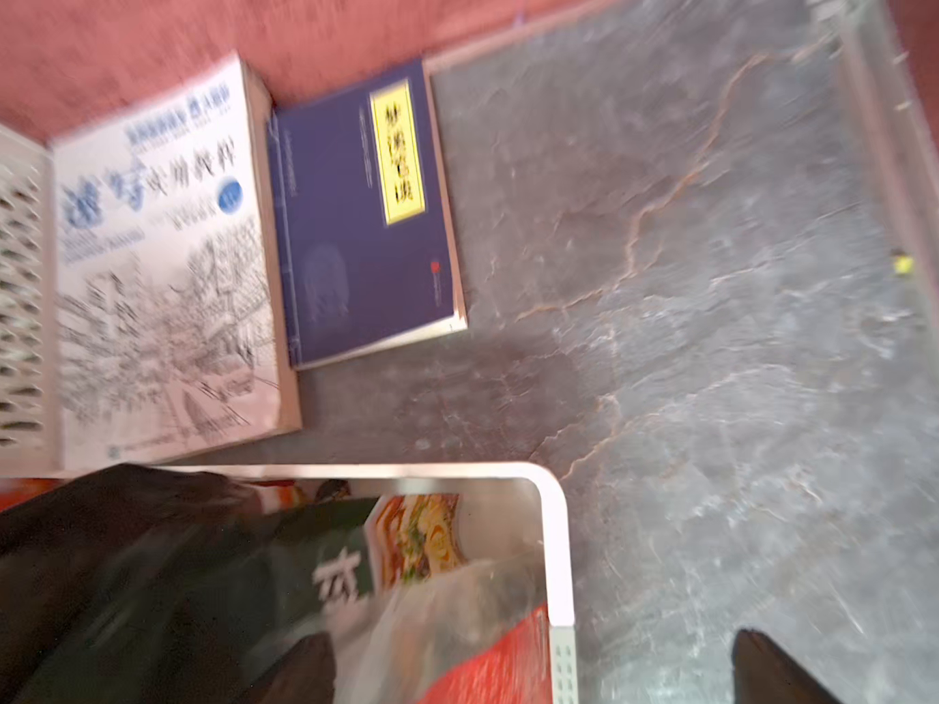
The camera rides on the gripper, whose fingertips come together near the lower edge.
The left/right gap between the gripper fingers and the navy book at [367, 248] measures 0.111 metres to the left.
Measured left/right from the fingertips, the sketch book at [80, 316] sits 0.344 metres to the left.
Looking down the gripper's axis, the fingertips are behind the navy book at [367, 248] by 0.262 metres.
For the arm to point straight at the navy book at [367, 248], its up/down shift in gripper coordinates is 0.034 metres up.
